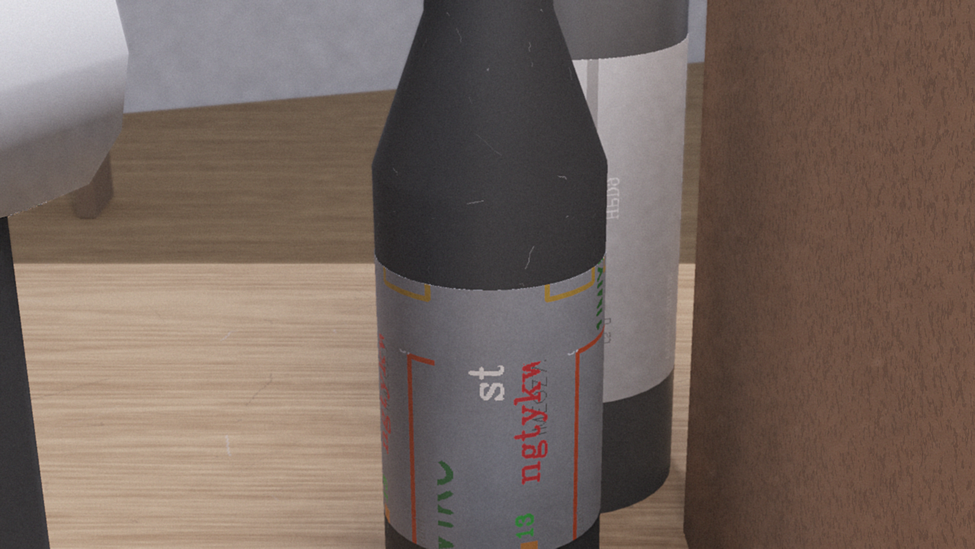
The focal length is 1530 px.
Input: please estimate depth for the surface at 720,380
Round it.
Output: I'd say 0.4 m.
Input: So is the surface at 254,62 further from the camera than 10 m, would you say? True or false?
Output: false
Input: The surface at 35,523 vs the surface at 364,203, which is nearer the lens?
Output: The surface at 35,523.
